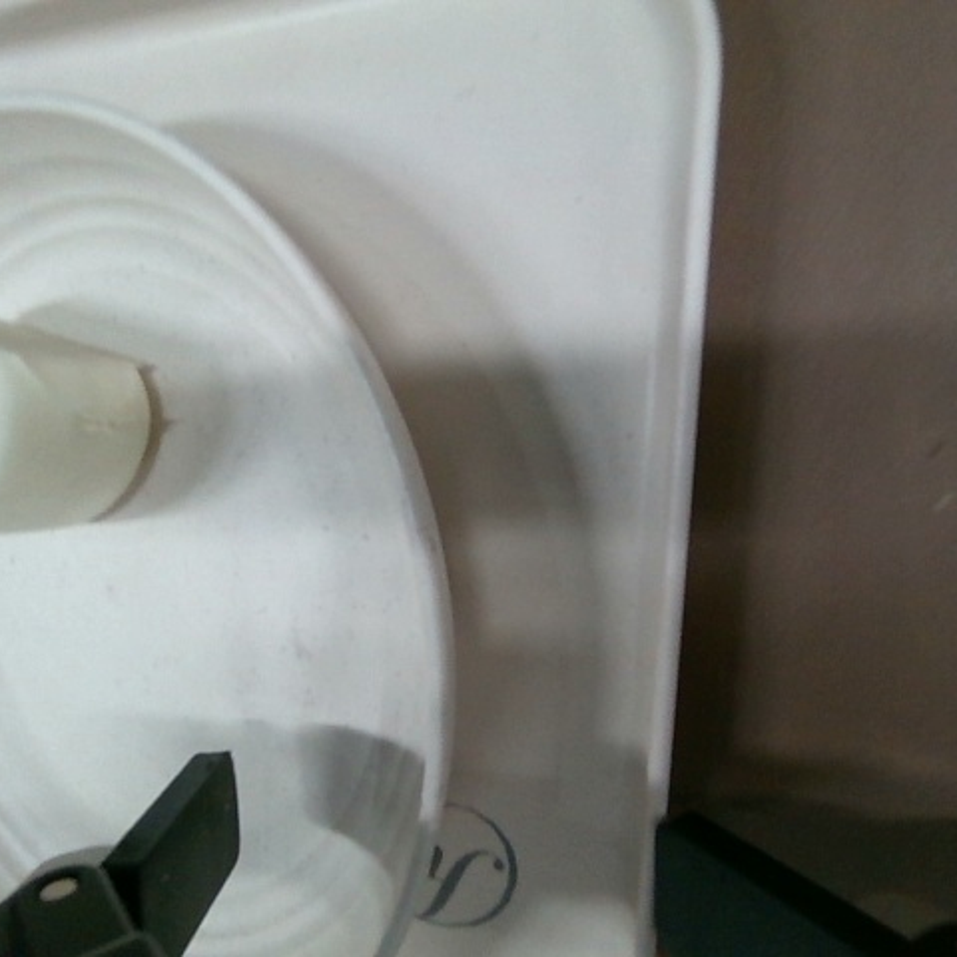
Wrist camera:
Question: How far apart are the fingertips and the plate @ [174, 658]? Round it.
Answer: 0.07m.

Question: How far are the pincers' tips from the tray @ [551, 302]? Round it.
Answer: 0.10m.

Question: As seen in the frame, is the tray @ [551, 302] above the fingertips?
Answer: Yes.

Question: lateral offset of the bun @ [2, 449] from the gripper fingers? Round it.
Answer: 0.08m to the left.

